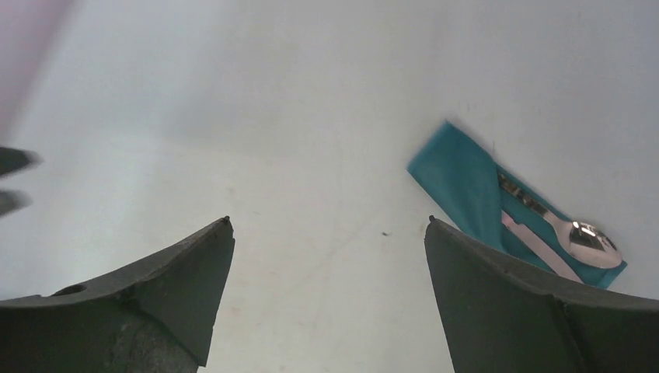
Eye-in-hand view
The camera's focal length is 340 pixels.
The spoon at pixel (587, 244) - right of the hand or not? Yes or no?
Yes

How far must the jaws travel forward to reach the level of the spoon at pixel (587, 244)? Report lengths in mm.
About 103 millimetres

